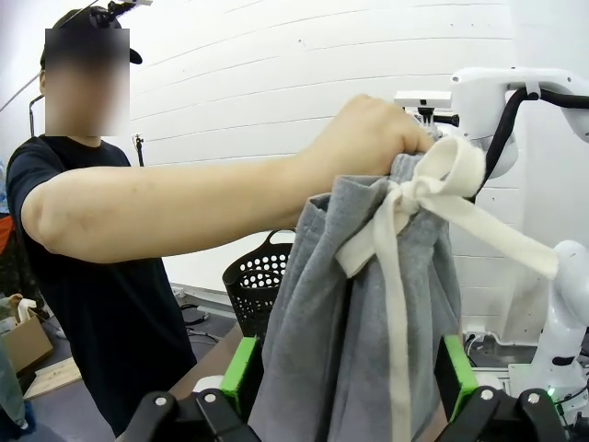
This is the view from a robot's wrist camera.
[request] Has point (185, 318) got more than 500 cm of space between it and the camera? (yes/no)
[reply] no
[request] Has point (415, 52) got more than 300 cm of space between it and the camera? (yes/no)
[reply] no
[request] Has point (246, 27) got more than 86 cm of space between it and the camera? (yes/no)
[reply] yes
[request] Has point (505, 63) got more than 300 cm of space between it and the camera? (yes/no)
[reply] no
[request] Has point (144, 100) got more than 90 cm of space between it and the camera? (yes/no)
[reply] yes
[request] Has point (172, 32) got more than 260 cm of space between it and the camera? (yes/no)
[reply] no
